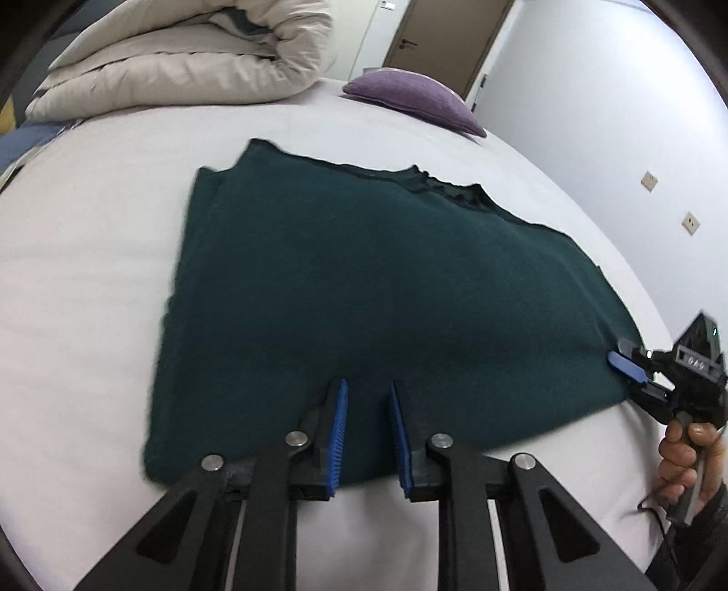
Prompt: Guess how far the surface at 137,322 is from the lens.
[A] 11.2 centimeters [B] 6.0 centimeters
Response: A

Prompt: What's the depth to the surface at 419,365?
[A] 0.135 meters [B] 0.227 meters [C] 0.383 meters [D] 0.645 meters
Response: A

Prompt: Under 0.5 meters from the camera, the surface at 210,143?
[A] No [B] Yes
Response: B

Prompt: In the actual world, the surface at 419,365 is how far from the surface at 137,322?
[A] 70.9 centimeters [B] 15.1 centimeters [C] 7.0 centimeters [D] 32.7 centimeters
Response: B

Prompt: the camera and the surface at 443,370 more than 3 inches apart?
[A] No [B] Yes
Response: B

